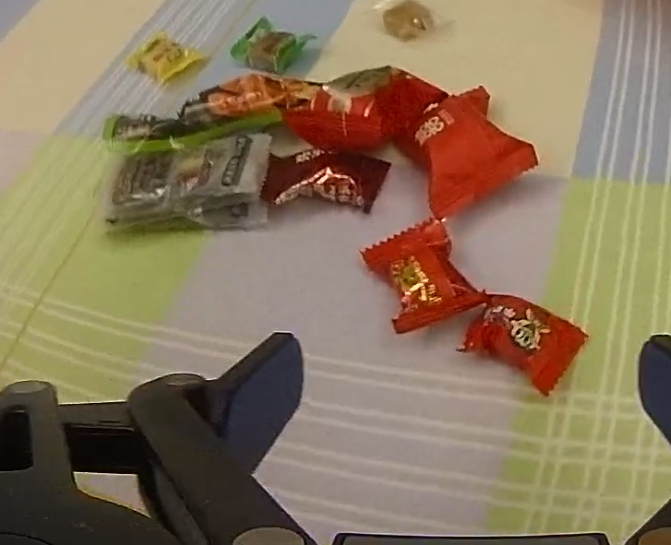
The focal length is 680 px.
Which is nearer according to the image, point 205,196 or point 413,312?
point 413,312

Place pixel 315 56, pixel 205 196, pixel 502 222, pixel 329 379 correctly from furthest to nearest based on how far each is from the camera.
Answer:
pixel 315 56
pixel 205 196
pixel 502 222
pixel 329 379

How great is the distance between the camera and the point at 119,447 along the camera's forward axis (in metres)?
0.092

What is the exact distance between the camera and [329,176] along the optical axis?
287 millimetres

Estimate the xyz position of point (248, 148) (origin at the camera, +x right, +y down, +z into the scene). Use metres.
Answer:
(-0.040, -0.055, 0.307)

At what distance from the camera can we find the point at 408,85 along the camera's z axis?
0.961 feet

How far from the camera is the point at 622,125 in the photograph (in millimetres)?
286

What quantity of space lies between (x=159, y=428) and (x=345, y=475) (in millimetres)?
148

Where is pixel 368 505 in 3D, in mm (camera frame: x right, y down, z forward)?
(8, 76, 218)

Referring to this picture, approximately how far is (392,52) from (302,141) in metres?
0.081

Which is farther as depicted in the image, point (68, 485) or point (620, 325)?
point (620, 325)

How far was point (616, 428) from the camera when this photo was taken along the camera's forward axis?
20.9cm

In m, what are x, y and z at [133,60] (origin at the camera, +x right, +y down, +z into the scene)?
(-0.131, -0.128, 0.410)

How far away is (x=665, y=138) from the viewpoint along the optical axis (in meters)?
0.274

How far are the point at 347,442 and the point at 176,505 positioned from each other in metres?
0.163

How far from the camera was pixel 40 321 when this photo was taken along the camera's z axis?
30.2 centimetres

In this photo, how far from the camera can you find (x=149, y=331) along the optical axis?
283mm

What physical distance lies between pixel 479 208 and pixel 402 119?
0.052 metres

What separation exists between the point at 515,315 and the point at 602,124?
118 mm

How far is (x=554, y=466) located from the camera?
20.8 centimetres

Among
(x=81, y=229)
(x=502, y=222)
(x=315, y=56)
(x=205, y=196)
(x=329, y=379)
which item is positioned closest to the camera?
(x=329, y=379)

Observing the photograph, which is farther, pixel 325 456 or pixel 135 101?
pixel 135 101

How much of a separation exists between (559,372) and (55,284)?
0.229 m
